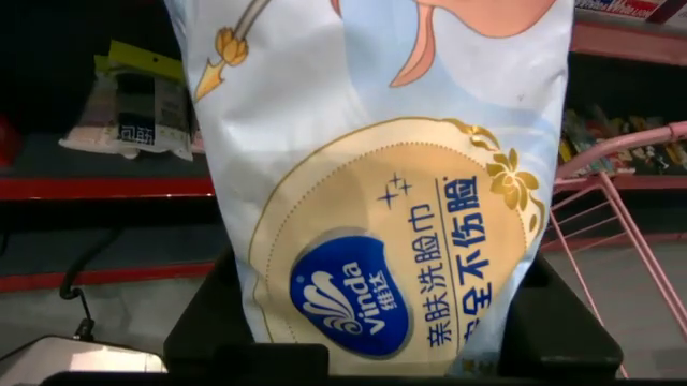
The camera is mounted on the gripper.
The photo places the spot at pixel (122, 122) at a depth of 25.4 in.
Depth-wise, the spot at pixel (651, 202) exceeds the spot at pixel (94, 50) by 30.2 in.
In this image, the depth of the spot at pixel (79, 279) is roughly 36.6 in.
